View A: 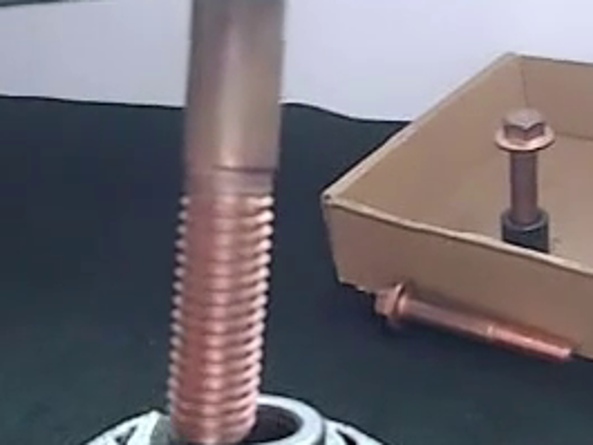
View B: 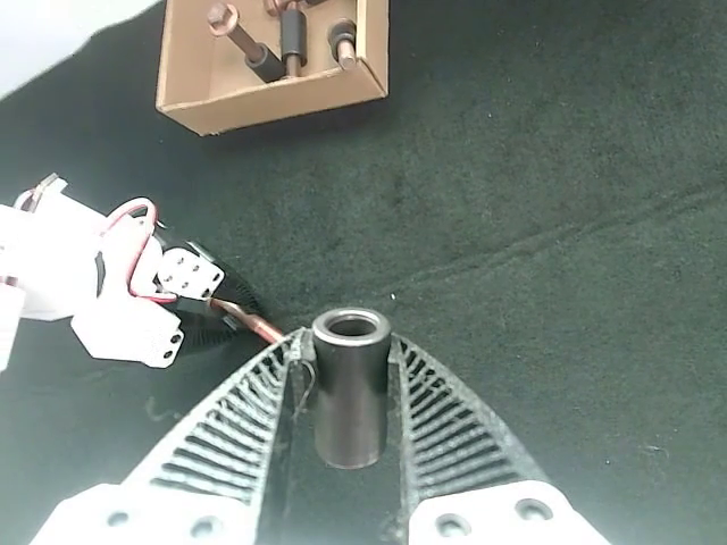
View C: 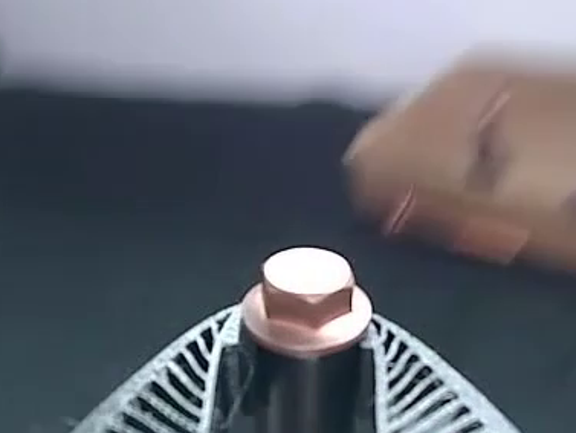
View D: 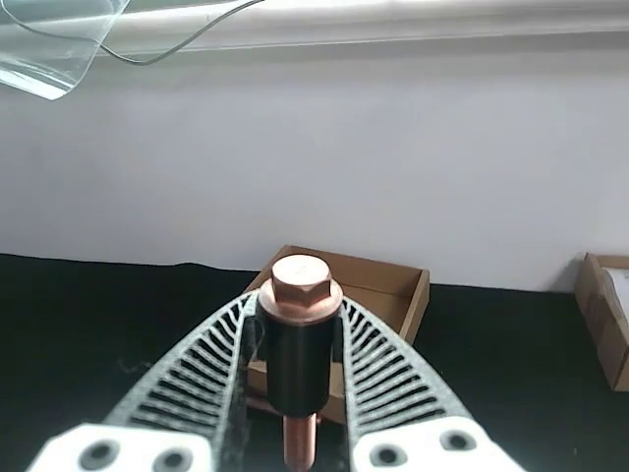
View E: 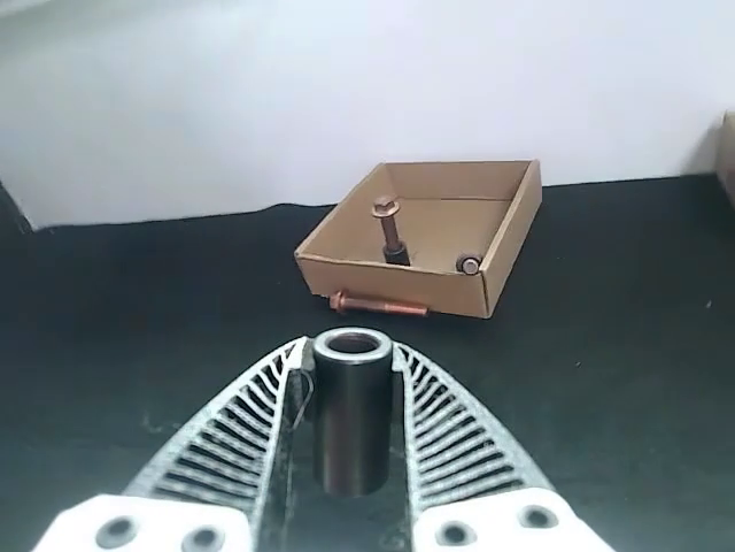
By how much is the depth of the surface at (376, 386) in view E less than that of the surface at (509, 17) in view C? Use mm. 406 millimeters.
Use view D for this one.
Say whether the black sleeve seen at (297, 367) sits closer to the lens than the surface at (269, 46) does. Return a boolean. True
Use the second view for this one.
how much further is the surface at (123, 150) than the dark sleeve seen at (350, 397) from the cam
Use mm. 288 millimeters.
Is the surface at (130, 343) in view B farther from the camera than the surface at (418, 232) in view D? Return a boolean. False
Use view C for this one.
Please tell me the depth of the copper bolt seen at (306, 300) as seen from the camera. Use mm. 119 millimeters.
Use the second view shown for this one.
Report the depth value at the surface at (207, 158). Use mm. 377 millimeters.
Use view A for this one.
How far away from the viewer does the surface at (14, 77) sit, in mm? 764 millimeters.
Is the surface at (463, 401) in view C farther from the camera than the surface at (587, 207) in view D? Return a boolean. False
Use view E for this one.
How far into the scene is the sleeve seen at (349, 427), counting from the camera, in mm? 124 millimeters.
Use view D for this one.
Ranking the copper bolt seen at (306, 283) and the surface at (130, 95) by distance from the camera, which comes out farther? The surface at (130, 95).
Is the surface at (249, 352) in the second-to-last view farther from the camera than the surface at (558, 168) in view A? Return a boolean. False
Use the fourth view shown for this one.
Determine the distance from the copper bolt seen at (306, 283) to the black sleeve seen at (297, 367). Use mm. 25 millimeters.
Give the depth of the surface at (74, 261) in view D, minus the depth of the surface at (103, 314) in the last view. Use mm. 181 millimeters.
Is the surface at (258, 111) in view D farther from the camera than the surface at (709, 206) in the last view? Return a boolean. True
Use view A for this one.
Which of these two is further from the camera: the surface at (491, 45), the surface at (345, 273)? The surface at (491, 45).
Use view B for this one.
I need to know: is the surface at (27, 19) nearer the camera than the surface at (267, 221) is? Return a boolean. False
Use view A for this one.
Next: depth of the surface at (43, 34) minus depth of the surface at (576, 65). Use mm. 190 millimeters.
